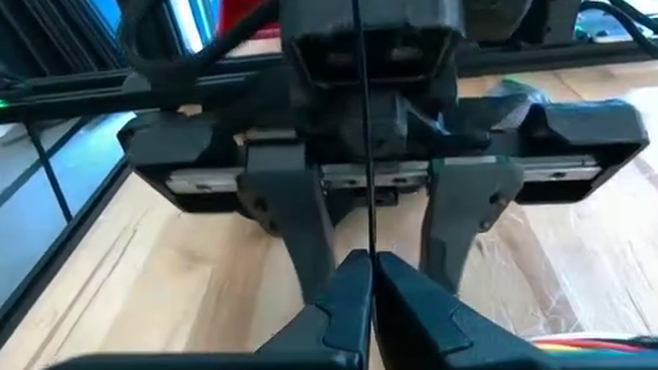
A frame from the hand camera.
depth to the surface at (327,174) - 161 mm
the surface at (385,127) depth from viewpoint - 141 mm
the surface at (537,9) compared to the surface at (16,145), nearer - the surface at (537,9)
